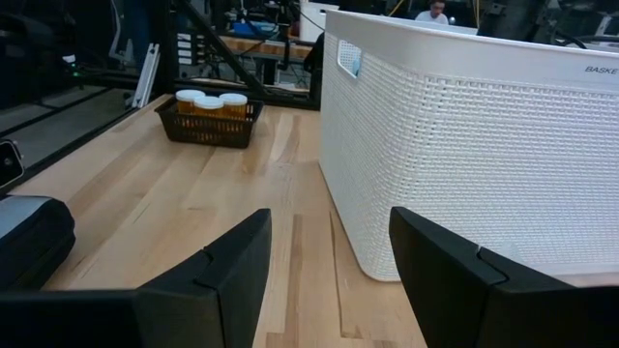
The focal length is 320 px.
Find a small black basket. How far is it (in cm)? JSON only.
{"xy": [190, 129], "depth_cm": 48.5}
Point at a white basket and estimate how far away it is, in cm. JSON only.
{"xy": [471, 121], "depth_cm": 20.4}
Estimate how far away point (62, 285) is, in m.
0.26
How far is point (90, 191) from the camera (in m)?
0.37
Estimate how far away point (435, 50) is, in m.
0.18
